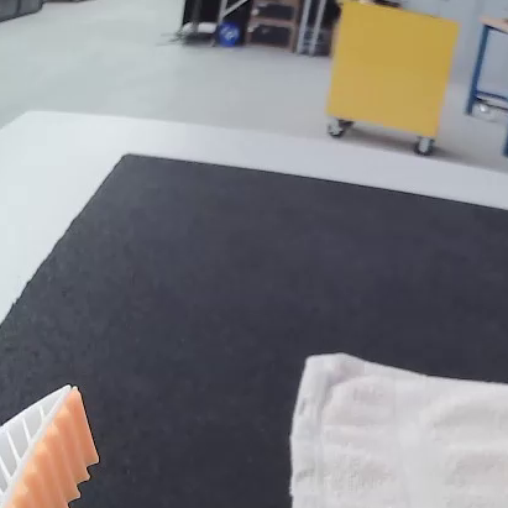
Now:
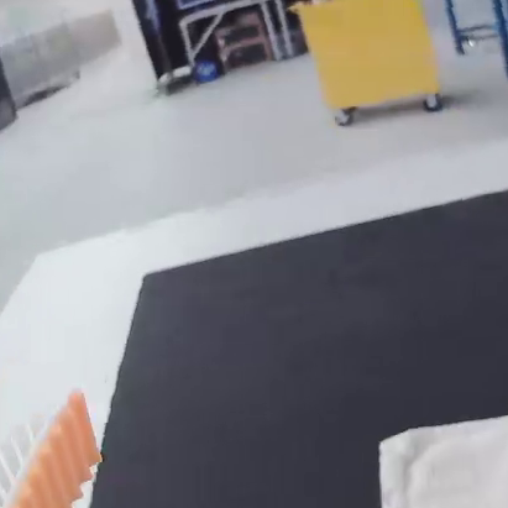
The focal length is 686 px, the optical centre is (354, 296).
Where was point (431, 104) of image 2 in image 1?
[423, 149]
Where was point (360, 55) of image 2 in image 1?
[378, 74]
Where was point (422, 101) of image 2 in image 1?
[414, 143]
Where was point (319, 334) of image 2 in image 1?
[277, 252]
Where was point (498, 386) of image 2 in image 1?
[436, 352]
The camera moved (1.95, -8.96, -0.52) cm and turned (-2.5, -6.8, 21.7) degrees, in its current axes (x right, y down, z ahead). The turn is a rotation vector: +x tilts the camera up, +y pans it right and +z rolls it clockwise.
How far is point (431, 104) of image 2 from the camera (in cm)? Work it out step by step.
Match in image 1: (423, 149)
Lens distortion: too large to triangulate
Estimated depth ≈ 350.1 cm
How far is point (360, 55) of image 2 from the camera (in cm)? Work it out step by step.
Match in image 1: (378, 74)
Lens distortion: too large to triangulate
Estimated depth ≈ 337.9 cm
